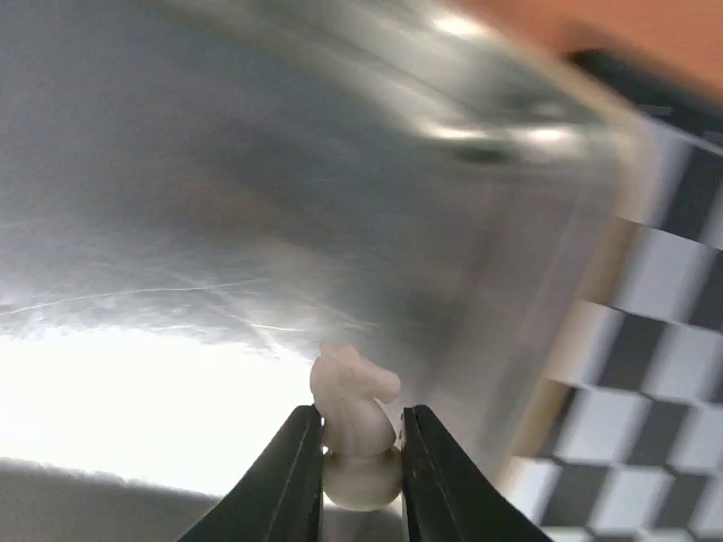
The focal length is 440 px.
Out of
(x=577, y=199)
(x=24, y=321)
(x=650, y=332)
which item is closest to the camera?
(x=24, y=321)

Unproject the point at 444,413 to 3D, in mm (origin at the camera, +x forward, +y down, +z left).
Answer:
(152, 49, -30)

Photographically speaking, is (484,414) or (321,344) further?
(484,414)

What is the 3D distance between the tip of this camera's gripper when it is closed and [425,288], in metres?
0.06

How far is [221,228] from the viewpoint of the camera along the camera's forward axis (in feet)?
0.41

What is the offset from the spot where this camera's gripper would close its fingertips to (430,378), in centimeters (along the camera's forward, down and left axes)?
(6.0, 0.2, -2.4)

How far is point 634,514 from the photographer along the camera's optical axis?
0.610ft

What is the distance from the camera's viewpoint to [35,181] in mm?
110

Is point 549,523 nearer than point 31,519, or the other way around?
point 31,519

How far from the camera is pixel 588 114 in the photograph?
13.6 cm

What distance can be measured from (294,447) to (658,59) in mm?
160

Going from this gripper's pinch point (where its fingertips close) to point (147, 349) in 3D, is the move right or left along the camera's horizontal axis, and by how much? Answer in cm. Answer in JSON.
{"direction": "left", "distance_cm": 6.3}

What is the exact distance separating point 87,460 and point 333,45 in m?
0.14

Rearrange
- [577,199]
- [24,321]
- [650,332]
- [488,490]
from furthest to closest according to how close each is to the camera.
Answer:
1. [650,332]
2. [577,199]
3. [24,321]
4. [488,490]

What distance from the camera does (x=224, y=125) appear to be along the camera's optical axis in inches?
4.68

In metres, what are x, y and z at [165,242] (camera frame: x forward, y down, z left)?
(0.122, -0.008, 0.053)

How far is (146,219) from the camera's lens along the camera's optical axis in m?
0.12

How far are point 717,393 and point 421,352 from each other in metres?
0.13

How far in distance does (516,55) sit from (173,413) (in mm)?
153

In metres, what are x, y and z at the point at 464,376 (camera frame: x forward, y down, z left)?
(0.150, 0.035, -0.036)

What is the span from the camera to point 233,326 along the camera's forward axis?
13.3cm

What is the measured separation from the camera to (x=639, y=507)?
18.6 centimetres

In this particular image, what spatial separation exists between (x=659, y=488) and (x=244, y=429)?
6.90 inches

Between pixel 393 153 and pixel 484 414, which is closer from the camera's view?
pixel 393 153

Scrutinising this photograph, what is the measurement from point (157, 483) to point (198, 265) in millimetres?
73

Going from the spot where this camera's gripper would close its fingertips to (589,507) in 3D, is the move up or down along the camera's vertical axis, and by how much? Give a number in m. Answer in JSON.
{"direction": "down", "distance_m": 0.061}

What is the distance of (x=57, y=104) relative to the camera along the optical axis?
10.7cm
